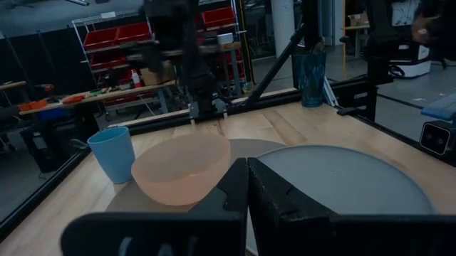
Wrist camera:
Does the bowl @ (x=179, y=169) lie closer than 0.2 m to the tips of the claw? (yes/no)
No
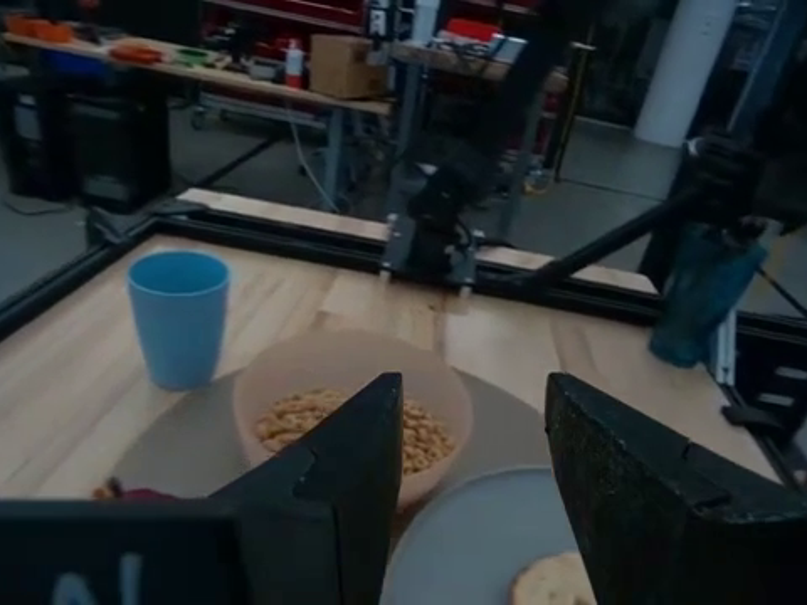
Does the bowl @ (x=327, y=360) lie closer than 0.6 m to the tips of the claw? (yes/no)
Yes
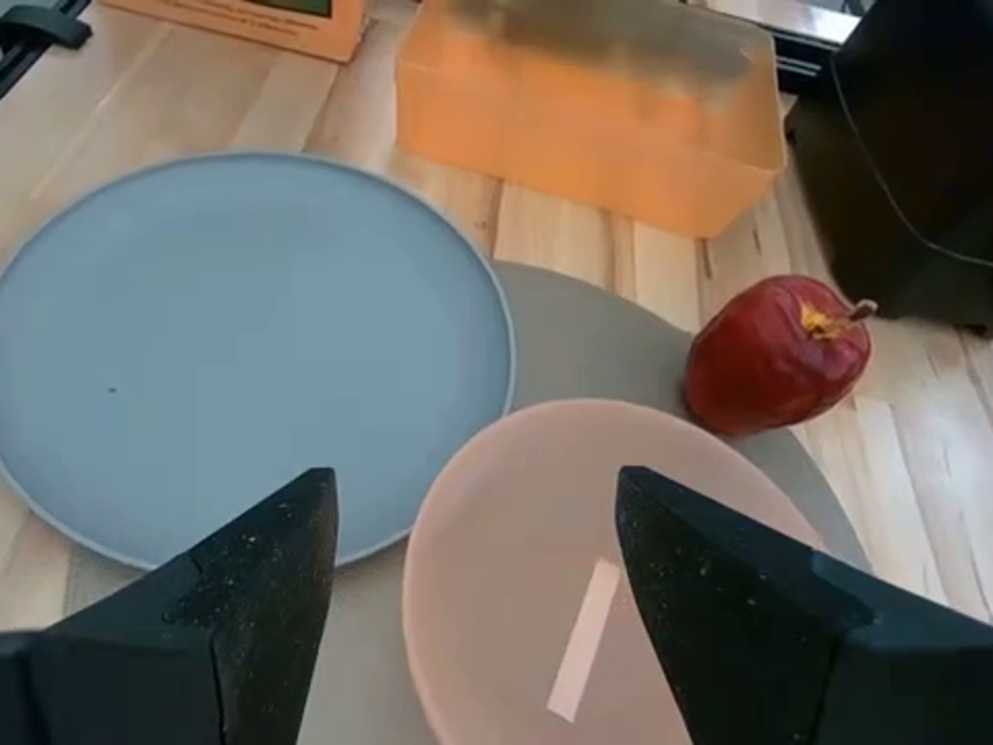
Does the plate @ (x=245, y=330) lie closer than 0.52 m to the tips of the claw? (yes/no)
Yes
